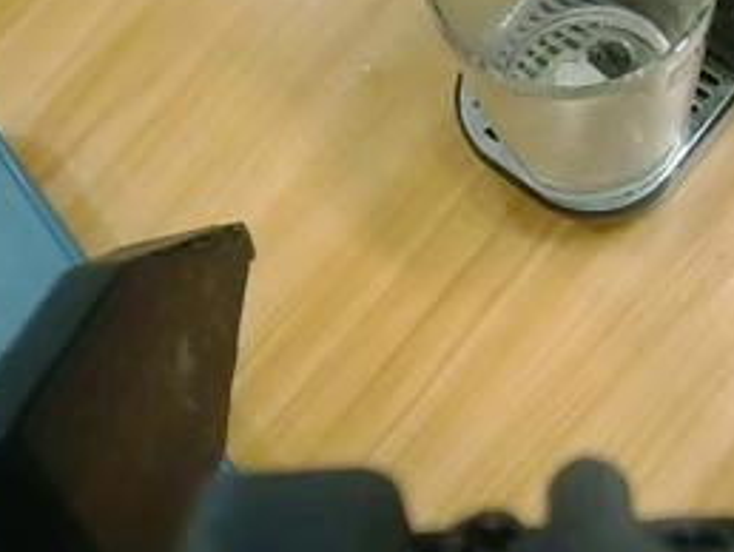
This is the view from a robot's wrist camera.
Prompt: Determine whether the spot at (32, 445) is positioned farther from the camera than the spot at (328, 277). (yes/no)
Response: No

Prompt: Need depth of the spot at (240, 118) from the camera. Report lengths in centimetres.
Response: 34.2 centimeters

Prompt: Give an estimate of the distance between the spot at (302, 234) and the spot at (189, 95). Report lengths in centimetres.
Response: 7.5 centimeters

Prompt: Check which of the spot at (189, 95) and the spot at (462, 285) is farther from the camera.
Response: The spot at (189, 95)

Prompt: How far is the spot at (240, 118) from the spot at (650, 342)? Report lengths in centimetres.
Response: 17.6 centimeters

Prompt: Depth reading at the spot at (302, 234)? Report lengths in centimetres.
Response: 32.2 centimeters

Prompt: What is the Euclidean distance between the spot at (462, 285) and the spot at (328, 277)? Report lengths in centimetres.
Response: 4.9 centimeters

